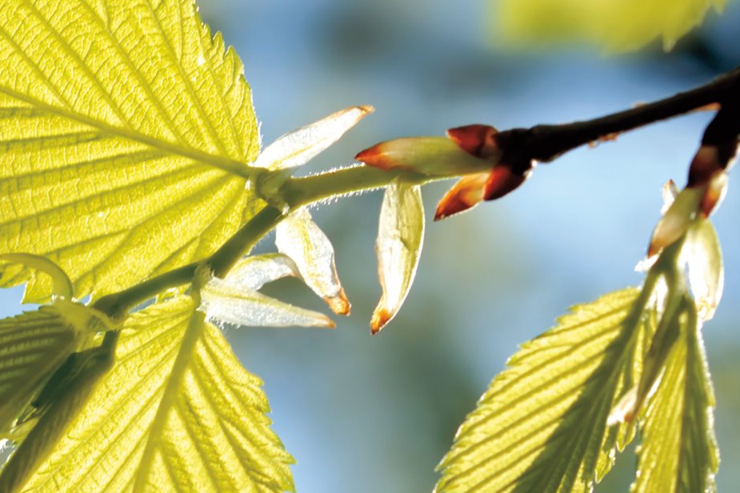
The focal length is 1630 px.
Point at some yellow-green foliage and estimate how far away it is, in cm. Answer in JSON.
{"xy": [676, 469], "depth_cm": 17.7}
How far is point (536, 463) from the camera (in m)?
0.181
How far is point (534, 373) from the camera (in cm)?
18.1
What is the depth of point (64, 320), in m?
0.165
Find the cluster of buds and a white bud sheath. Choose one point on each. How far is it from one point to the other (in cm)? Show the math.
Cluster of buds: pixel (451, 162), depth ≈ 16.4 cm
White bud sheath: pixel (397, 247), depth ≈ 16.6 cm
Gap in the image plane ≈ 1.0 cm
Depth gap = 16.6 - 16.4 = 0.2 cm
Total distance = √(gap in the image plane² + depth gap²) = √(1.0² + 0.2²) = 1.0 cm
